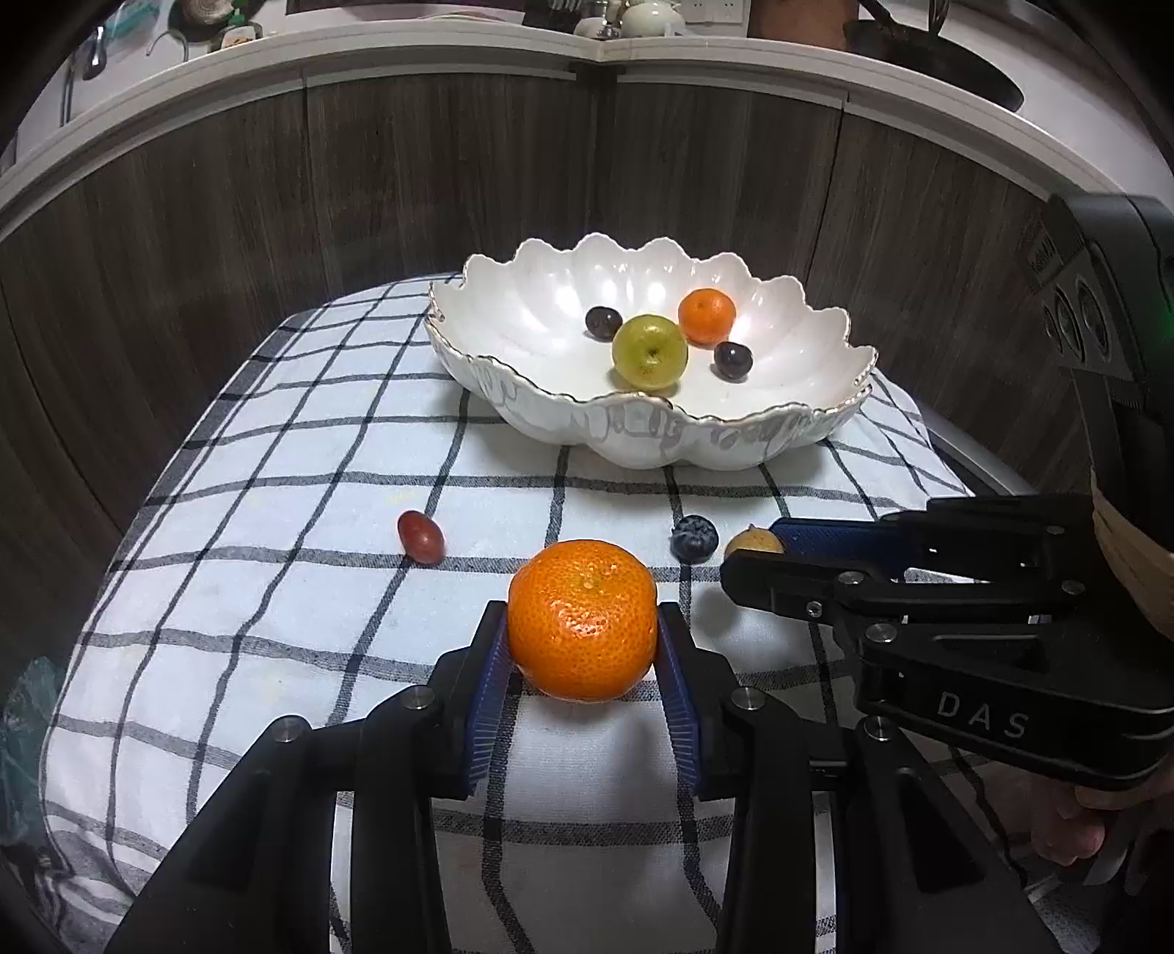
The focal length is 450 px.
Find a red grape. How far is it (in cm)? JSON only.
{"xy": [422, 538], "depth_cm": 18.4}
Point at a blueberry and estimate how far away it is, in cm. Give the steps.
Position in the image: (695, 538)
Opposite edges: (694, 514), (694, 563)
Size in pixels = 563 - 514 = 49 px
Actual size: about 2.2 cm
Distance = focal length * actual size / size in pixels = 450 * 2.2 / 49 = 20.2 cm
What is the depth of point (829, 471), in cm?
24.5
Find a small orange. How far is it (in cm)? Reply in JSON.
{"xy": [580, 614], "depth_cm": 10.4}
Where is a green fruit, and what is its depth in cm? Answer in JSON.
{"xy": [650, 349], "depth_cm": 25.5}
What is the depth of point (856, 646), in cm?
7.8
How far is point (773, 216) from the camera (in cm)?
44.4
